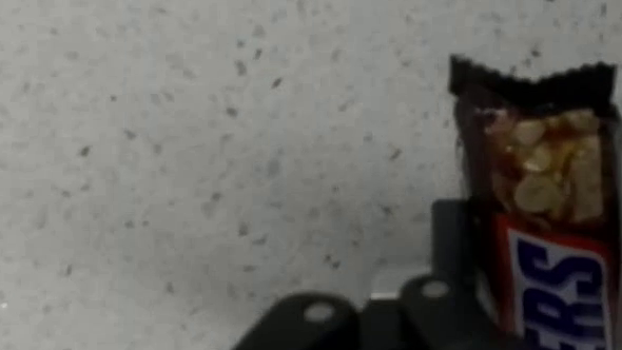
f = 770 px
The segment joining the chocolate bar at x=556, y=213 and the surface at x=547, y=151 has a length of 1.2 cm.
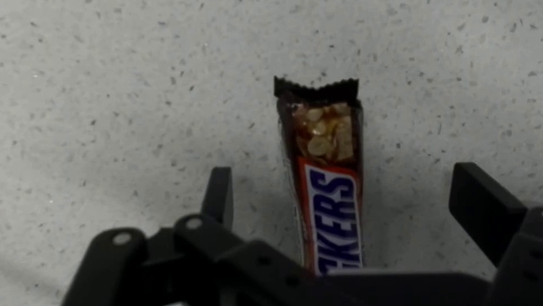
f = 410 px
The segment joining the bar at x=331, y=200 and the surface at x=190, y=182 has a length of 6.4 cm.
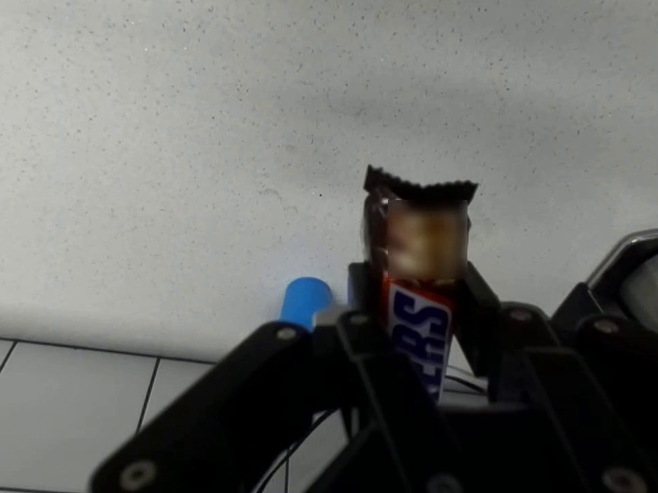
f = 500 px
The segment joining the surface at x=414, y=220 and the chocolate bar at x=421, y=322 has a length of 3.1 cm.
